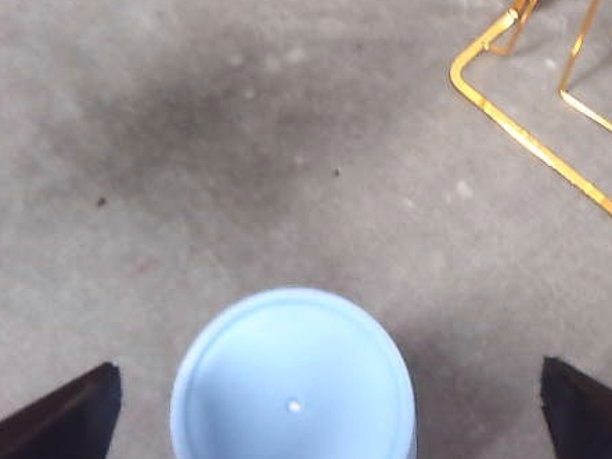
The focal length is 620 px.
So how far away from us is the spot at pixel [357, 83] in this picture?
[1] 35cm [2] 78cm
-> [1] 35cm
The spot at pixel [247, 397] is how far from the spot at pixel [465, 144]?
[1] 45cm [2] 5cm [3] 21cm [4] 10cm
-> [3] 21cm
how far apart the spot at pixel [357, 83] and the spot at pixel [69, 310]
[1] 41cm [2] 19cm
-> [2] 19cm
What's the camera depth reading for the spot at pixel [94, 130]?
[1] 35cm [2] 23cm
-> [1] 35cm
